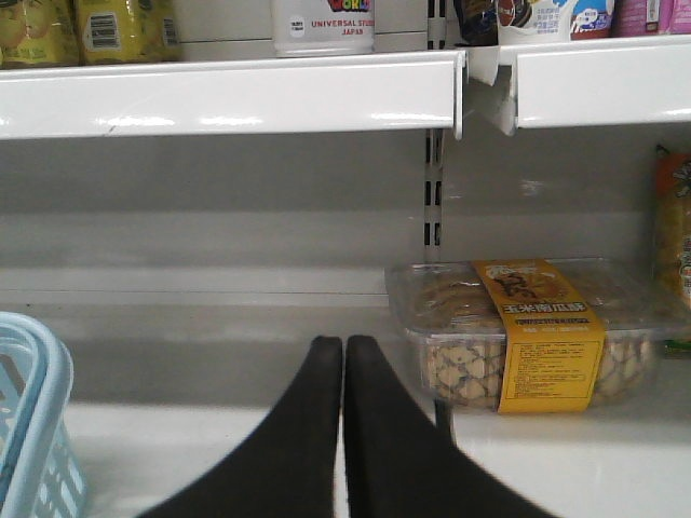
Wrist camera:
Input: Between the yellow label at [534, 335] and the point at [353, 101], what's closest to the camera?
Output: The point at [353, 101].
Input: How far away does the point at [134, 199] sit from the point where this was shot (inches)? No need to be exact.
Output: About 26 in.
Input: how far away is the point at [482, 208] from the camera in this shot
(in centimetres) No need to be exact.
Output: About 60 cm.
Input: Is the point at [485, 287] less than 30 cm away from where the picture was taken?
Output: No.
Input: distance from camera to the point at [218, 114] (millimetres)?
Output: About 239 mm.
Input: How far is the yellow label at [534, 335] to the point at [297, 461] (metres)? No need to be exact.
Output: About 0.37 m.
